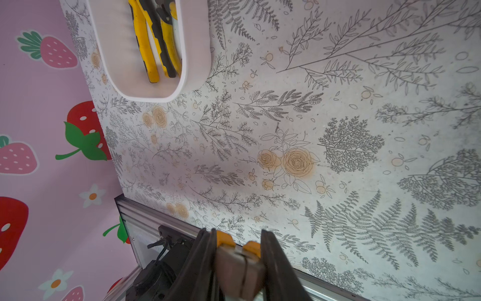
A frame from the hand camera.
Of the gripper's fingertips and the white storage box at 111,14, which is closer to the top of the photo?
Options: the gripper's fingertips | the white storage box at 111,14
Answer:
the white storage box at 111,14
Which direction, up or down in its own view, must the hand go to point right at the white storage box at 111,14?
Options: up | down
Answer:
up
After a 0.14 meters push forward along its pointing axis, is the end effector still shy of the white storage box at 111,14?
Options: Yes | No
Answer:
Yes
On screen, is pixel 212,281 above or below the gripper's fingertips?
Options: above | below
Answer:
below
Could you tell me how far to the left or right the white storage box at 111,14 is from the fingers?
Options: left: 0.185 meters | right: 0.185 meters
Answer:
left: 0.185 meters
